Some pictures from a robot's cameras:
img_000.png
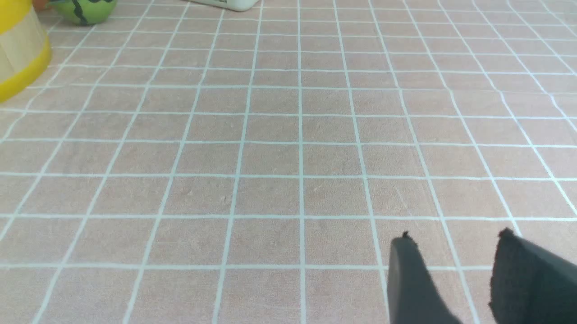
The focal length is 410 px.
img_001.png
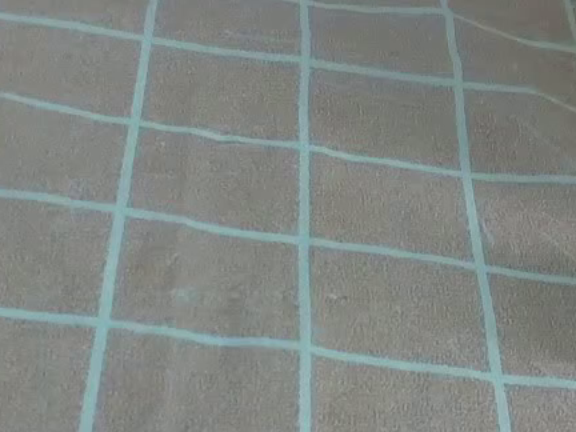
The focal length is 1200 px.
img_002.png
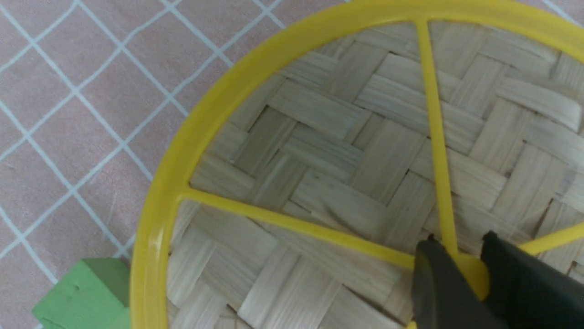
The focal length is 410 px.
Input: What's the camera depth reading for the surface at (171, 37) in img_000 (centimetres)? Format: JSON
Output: {"value_cm": 47.8}
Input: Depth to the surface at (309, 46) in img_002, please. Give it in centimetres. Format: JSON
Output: {"value_cm": 16.5}
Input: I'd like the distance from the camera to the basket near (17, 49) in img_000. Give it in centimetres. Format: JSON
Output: {"value_cm": 38.2}
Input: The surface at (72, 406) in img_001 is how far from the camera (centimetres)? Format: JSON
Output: {"value_cm": 26.4}
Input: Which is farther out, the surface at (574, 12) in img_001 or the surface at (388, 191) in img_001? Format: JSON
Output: {"value": "surface at (574, 12) in img_001"}
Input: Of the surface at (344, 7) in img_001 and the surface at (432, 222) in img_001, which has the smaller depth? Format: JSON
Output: {"value": "surface at (432, 222) in img_001"}
